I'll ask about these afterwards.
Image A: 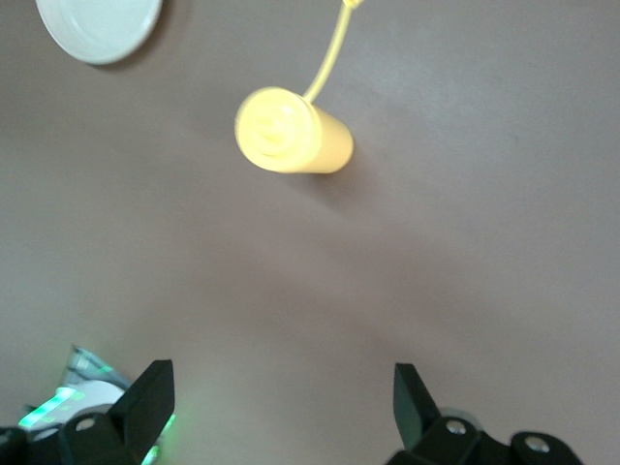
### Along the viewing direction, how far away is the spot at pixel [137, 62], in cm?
Looks like 49.3 cm.

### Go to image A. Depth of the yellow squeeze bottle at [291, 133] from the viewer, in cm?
Depth: 27.4 cm.

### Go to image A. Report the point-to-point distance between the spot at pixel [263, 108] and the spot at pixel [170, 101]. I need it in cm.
Around 26.7 cm, point to point.

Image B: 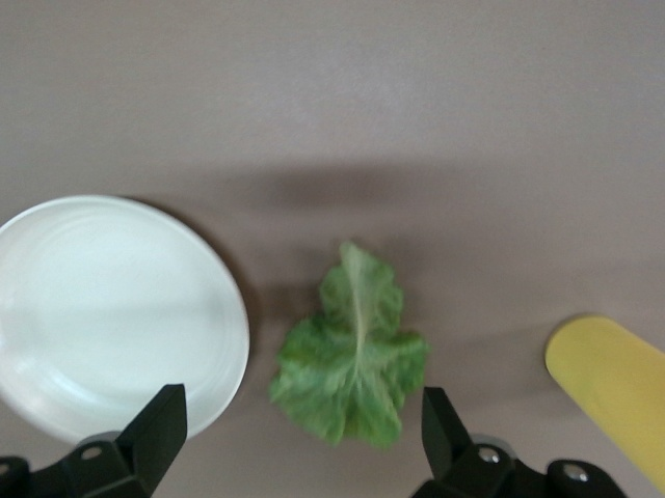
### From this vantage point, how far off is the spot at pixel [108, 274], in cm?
Maybe 29.6 cm.

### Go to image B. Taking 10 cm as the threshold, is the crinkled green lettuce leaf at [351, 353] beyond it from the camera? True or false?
true

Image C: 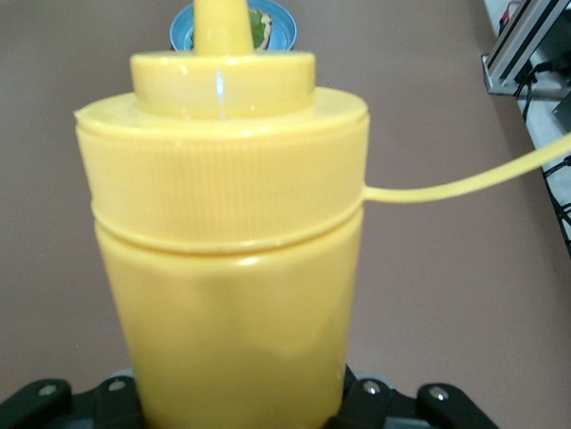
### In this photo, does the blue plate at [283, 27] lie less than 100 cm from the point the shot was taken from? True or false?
true

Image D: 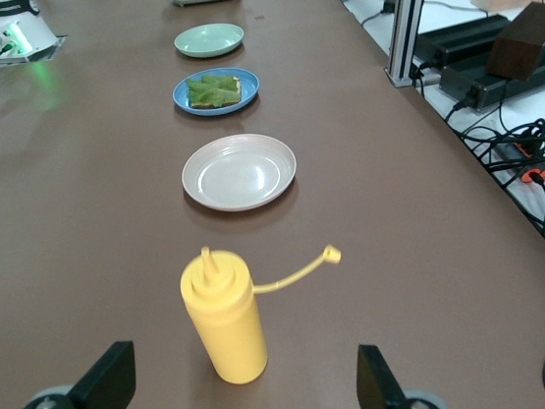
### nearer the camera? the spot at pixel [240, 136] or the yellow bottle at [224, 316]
The yellow bottle at [224, 316] is the nearer one.

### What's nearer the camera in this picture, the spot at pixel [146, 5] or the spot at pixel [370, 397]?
The spot at pixel [370, 397] is closest.

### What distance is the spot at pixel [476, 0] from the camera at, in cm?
Approximately 115.2 cm.

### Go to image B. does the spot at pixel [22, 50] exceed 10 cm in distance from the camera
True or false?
true

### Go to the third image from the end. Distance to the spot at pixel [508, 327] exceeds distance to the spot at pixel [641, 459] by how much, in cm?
Approximately 9.4 cm.

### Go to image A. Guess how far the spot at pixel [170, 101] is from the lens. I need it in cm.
48.8 cm from the camera.

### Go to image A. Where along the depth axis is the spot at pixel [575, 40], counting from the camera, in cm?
Depth: 35.3 cm.

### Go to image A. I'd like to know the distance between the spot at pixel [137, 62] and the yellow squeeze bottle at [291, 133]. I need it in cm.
About 34.5 cm, straight-line.

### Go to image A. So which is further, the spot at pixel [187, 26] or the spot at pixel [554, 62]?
the spot at pixel [187, 26]

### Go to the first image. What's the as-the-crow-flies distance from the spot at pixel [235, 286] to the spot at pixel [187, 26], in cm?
I get 33.5 cm.

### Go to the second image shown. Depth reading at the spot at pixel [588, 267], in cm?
About 30.1 cm from the camera.

